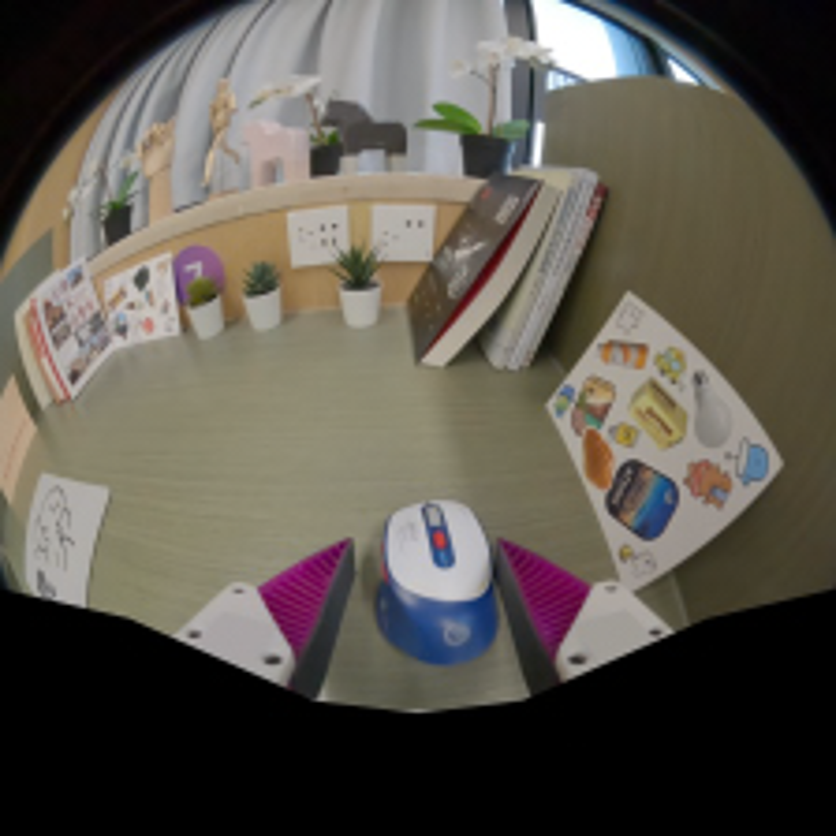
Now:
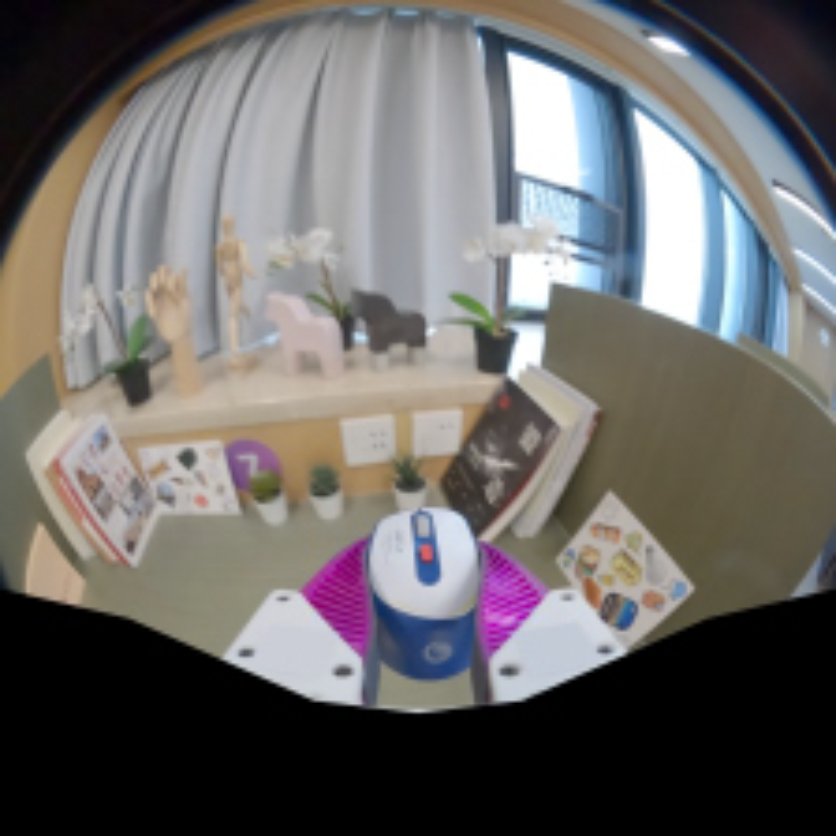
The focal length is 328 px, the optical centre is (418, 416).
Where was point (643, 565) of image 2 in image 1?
[689, 408]
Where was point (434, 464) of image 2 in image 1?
[400, 274]
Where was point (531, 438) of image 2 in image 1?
[508, 207]
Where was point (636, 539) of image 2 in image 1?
[674, 361]
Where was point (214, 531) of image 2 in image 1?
[150, 352]
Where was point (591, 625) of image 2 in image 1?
on the gripper
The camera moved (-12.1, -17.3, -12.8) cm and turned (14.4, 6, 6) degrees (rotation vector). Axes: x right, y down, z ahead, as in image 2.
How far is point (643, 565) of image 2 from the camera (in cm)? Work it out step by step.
In image 1: (689, 408)
Lens distortion: too large to triangulate
Depth ≈ 31.2 cm
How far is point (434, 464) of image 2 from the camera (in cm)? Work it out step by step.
In image 1: (400, 274)
Lens distortion: too large to triangulate
Depth ≈ 61.3 cm
